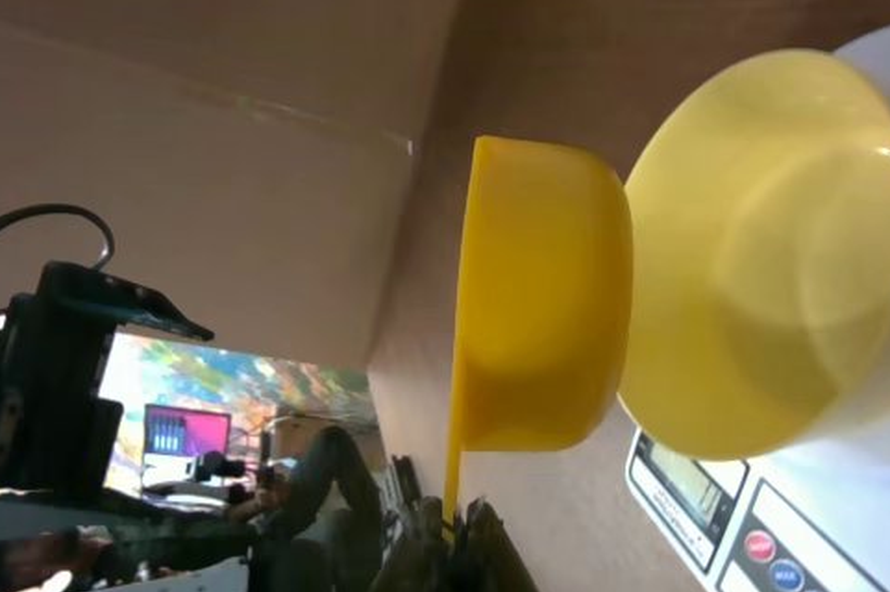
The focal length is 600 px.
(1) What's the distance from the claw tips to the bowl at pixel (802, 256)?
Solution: About 16.2 centimetres straight-line.
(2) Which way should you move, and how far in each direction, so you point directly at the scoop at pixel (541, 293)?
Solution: Jog 1.3 centimetres right and 3.2 centimetres up.
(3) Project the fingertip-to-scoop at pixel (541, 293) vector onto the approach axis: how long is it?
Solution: Still 2.0 centimetres.
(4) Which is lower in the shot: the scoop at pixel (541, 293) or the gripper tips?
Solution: The gripper tips are lower in the shot.
